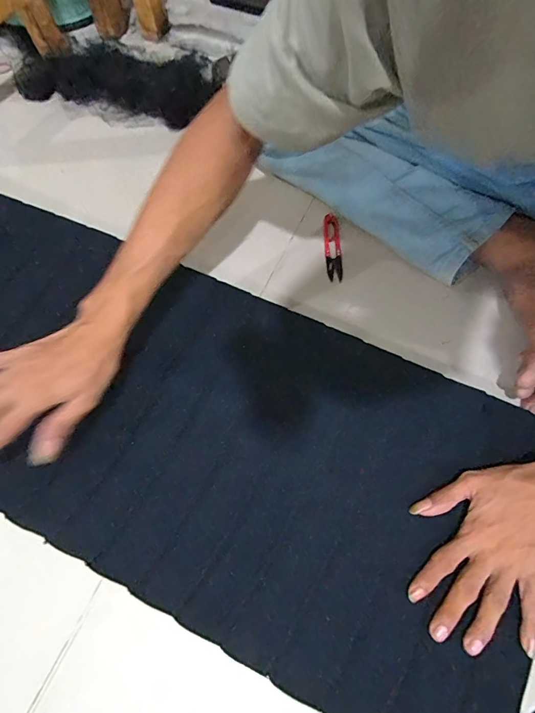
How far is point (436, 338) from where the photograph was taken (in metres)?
0.485

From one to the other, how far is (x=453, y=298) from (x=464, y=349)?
68 millimetres

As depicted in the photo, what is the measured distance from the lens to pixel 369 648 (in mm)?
348

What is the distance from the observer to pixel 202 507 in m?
0.415

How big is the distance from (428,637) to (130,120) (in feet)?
2.568

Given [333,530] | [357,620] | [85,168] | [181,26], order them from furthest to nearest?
[181,26] → [85,168] → [333,530] → [357,620]

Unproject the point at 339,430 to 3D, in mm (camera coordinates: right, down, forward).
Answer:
(83, 85, 452)

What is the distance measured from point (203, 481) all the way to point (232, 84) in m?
0.387

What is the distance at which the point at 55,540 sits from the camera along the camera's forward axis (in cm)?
38.5

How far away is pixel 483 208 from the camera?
1.601 ft

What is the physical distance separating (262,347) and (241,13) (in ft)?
1.930

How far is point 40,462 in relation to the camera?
0.356m

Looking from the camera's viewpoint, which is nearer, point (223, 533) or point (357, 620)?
point (357, 620)

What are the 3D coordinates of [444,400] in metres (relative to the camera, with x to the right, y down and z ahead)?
(0.201, 0.050, 0.447)

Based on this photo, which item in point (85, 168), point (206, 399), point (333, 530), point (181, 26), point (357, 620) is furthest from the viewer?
point (181, 26)

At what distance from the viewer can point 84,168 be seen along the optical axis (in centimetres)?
60.2

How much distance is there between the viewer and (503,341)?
0.469 m

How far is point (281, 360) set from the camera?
1.564ft

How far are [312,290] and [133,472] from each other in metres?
0.303

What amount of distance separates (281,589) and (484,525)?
0.204m

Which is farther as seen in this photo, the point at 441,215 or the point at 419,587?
the point at 441,215

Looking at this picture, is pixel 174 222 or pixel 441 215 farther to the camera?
pixel 441 215

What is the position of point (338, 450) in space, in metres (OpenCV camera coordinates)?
(0.080, 0.106, 0.444)
